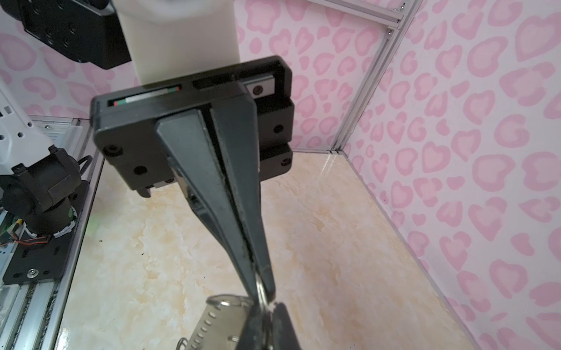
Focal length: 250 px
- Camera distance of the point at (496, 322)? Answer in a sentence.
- From the lens, the point at (496, 322) is about 51.0 centimetres away.
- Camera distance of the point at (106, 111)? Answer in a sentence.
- From the lens, the point at (106, 111) is about 10.7 centimetres away.
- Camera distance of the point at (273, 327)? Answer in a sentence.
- From the lens, the point at (273, 327) is about 8.0 centimetres away.
